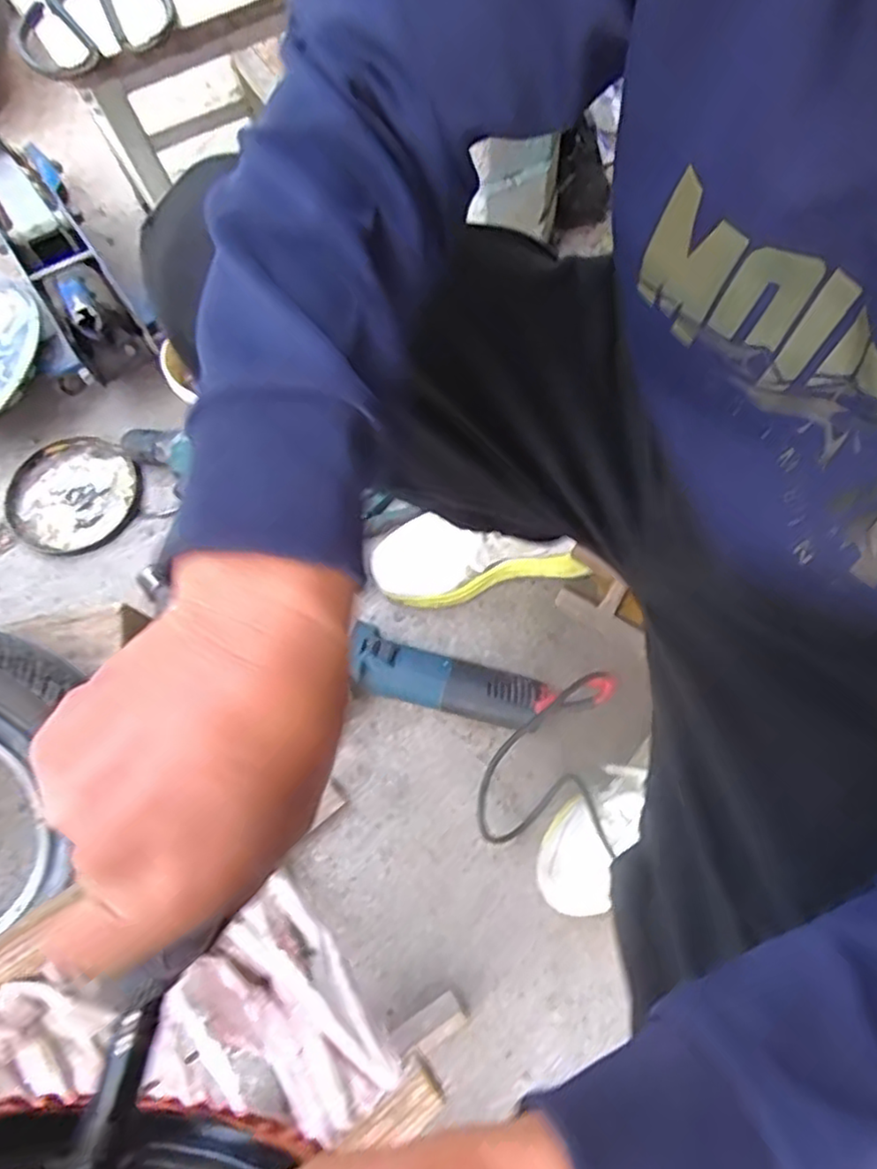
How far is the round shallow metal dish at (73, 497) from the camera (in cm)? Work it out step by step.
Edge pixels: (4, 497), (142, 497)
Physical size ~ 16.1 cm
Apparent size = 142 - 4 = 138 px
Focal length ~ 690 px
Distance = focal length * physical size / apparent size = 690 * 16.1 / 138 = 80.5 cm
